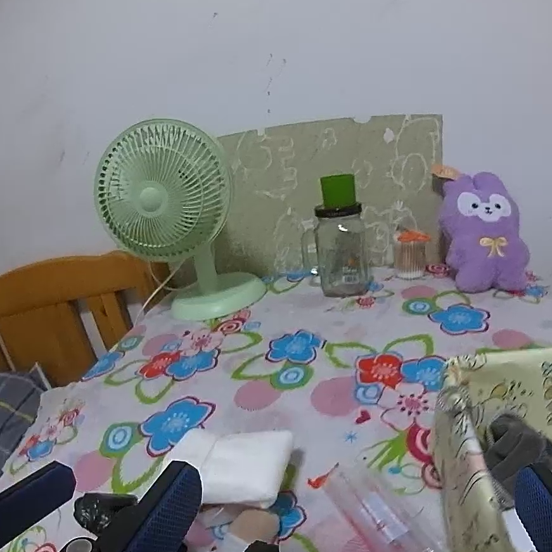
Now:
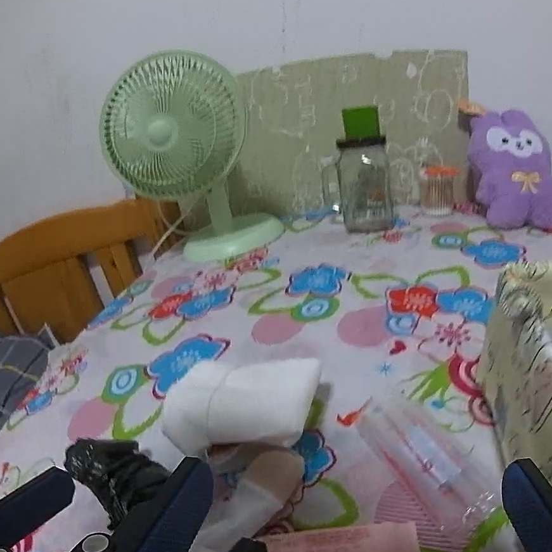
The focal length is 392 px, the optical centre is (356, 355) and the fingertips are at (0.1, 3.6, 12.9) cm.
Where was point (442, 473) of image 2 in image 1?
[392, 532]
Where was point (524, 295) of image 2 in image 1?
[457, 392]
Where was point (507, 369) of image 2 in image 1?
[446, 448]
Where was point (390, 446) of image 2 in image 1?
[350, 508]
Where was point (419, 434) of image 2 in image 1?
[375, 499]
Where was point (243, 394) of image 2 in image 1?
[228, 463]
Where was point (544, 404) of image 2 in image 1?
[464, 486]
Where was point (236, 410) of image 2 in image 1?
[222, 478]
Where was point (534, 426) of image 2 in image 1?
[459, 500]
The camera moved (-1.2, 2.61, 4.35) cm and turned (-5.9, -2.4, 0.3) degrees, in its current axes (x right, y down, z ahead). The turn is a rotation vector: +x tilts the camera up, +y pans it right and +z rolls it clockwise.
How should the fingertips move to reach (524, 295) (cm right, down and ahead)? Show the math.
Match in image 1: (457, 392)
Lens distortion: too large to triangulate
Depth by eye ≈ 16.8 cm
Right of the camera ≈ 7.8 cm
Down from the camera ≈ -2.8 cm
Offset = (right, down, depth) - fingertips = (7.8, -2.8, 16.8) - (0.1, 3.6, 12.9) = (7.7, -6.4, 3.9) cm
Between the fingers? no
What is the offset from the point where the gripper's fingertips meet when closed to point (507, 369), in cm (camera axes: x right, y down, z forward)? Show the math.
Match in image 1: (446, 448)
Lens distortion: too large to triangulate
Depth by eye ≈ 18.9 cm
Right of the camera ≈ 7.7 cm
Down from the camera ≈ 0.7 cm
Offset = (right, down, depth) - fingertips = (7.7, 0.7, 18.9) - (0.1, 3.6, 12.9) = (7.6, -2.9, 6.0) cm
Between the fingers? no
